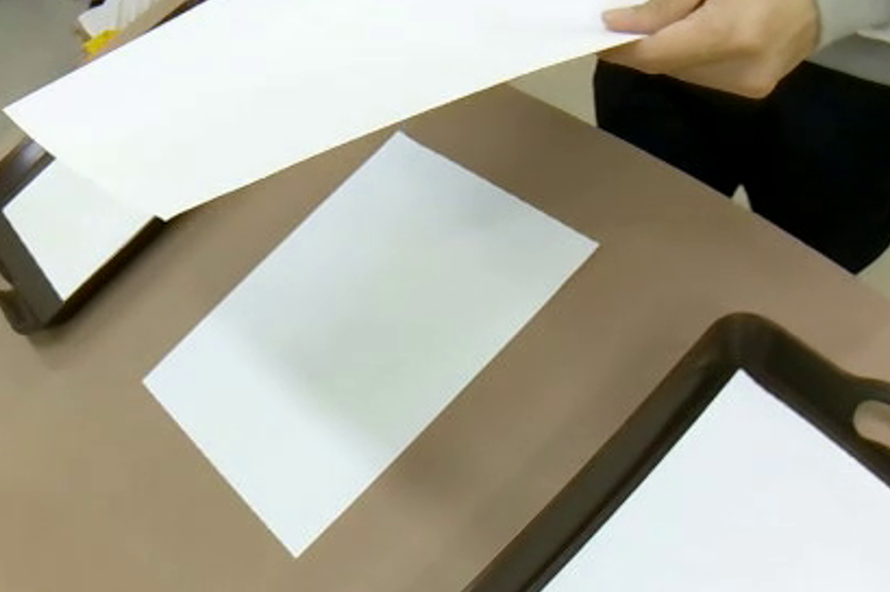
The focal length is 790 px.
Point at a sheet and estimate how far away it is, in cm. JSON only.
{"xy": [414, 273], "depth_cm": 56.2}
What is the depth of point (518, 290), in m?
0.525
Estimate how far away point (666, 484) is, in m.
0.424
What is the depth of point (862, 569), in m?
0.360
